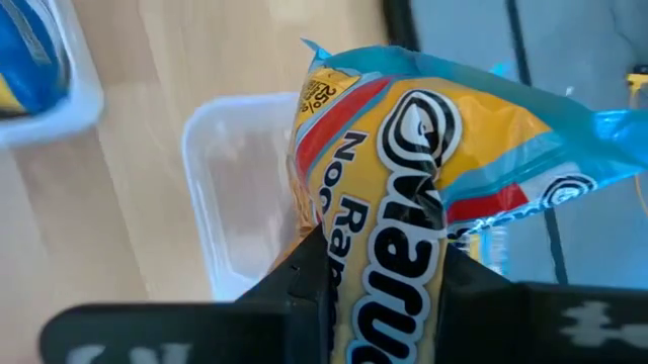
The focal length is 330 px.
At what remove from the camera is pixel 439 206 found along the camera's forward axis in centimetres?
6.9

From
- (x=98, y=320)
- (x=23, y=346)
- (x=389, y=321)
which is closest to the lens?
(x=98, y=320)

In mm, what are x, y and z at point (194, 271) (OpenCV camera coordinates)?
(-97, 68, 247)

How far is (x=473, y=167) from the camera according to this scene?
0.08 meters

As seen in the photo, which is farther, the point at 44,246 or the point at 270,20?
the point at 270,20

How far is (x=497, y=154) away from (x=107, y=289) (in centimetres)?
25.5

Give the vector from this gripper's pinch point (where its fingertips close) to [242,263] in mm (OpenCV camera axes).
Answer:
(-75, 46, 152)

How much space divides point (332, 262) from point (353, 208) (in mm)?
14

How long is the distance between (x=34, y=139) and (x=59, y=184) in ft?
0.11

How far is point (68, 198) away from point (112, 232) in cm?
3.5

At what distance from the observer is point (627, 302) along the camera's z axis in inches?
1.36

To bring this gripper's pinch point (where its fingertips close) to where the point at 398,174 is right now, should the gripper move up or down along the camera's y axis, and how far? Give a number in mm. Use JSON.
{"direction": "up", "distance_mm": 20}

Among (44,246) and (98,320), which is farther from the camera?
(44,246)

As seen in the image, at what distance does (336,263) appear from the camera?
0.250ft

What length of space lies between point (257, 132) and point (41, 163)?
0.14 m

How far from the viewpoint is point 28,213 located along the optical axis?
8.28 inches

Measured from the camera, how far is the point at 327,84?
0.350ft

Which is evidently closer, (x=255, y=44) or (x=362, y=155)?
(x=362, y=155)

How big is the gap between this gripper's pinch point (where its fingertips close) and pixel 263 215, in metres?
0.17

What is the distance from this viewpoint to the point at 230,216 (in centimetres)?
25.7

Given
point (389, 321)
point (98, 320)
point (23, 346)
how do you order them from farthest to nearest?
point (23, 346) → point (389, 321) → point (98, 320)

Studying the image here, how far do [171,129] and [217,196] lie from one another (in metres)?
0.06

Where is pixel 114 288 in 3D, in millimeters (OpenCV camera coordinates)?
(-146, 75, 227)

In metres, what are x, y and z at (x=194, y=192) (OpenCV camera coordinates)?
(-0.097, 0.008, 0.247)

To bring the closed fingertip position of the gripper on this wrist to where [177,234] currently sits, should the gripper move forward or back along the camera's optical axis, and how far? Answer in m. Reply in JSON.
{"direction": "forward", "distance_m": 0.134}

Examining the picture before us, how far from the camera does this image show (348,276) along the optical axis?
0.242 feet

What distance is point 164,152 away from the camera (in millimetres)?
238
